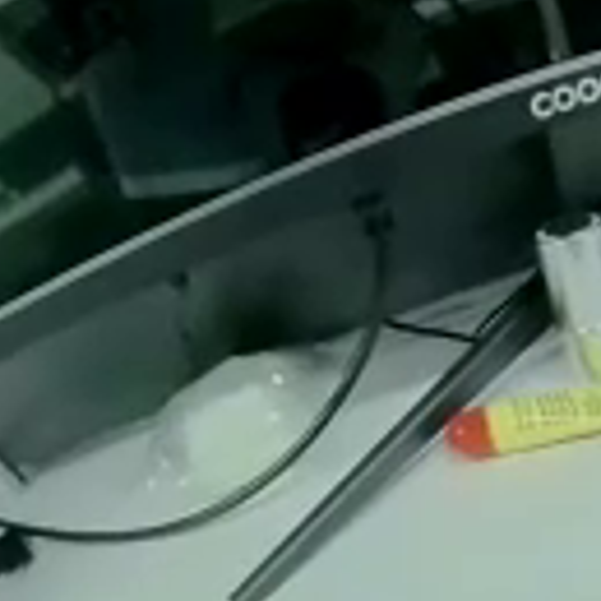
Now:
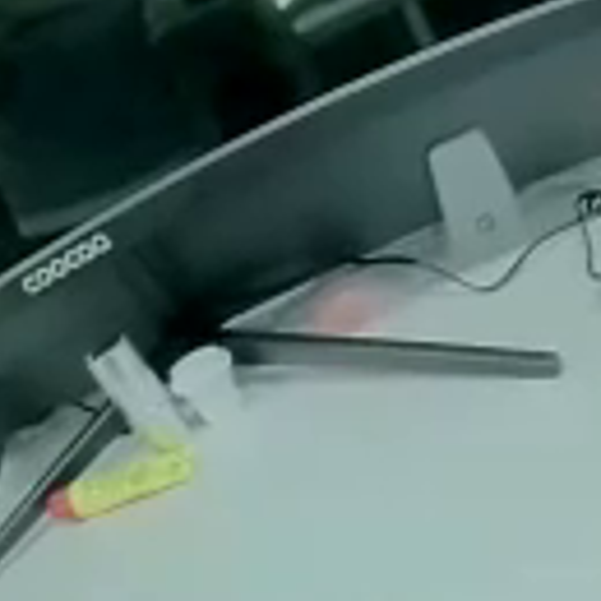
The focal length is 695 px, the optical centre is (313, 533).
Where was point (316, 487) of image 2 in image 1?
out of view
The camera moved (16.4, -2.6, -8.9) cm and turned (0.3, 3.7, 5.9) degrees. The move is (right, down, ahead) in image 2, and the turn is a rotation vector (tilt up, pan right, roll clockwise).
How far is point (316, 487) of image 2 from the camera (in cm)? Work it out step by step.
In image 1: out of view, so can't triangulate
Depth ≈ 27.0 cm
